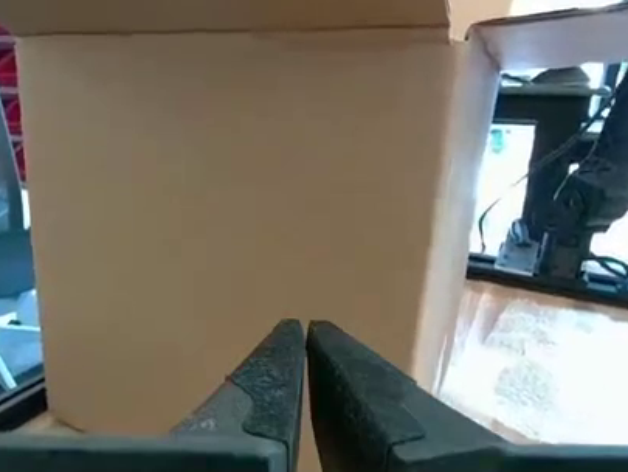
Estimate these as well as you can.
Which of pixel x=360, y=370 and pixel x=386, y=120 is at the greater distance from the camera?
[A] pixel x=360, y=370
[B] pixel x=386, y=120
-> B
Report the depth value at pixel x=588, y=317.
[A] 0.575 metres
[B] 0.321 metres
[C] 1.028 metres
-> A
How far does pixel x=304, y=208 lie from the point of view of this shot?
[A] 0.241 metres
[B] 0.127 metres
[C] 0.456 metres
-> A
How far is pixel x=517, y=103 from where the picture was taken?
[A] 0.810 metres
[B] 0.245 metres
[C] 0.544 metres
[D] 0.365 metres
-> A
